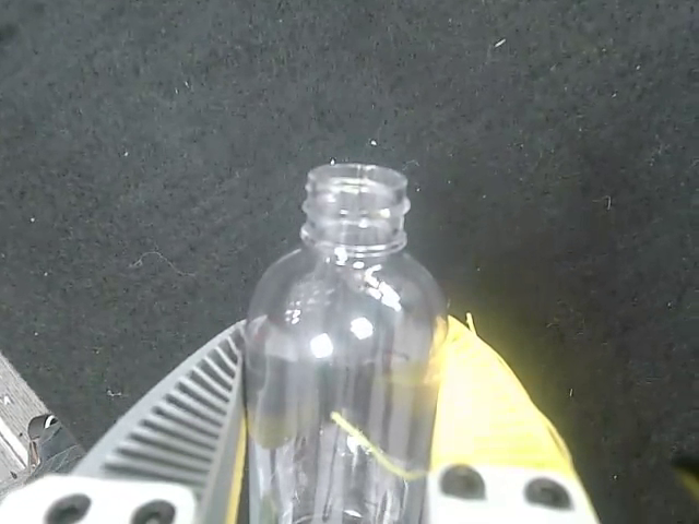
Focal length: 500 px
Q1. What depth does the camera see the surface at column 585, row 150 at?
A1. I'd say 0.168 m.

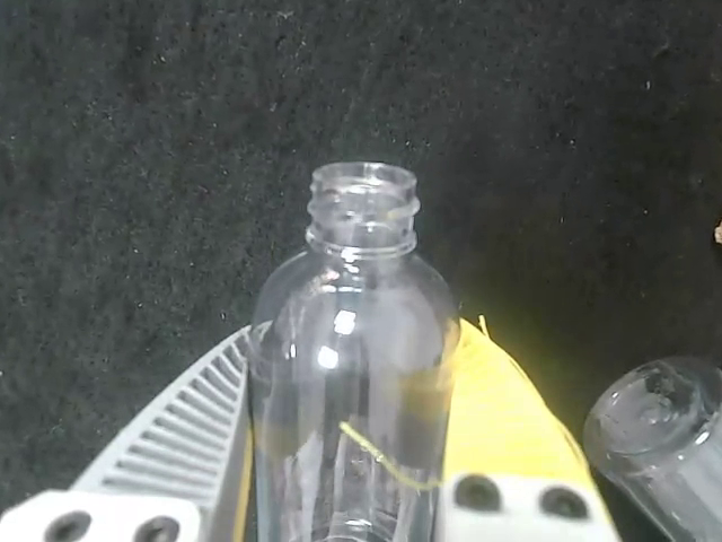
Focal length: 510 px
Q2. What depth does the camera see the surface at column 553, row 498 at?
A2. I'd say 0.077 m.

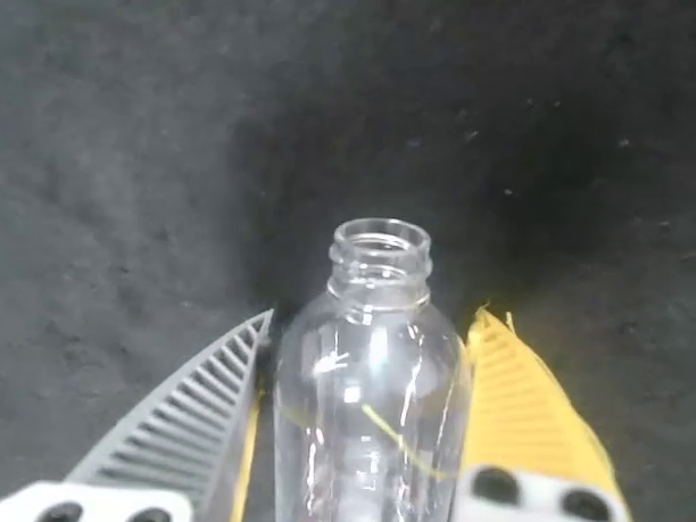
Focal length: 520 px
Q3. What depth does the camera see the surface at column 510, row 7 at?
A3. I'd say 0.101 m.

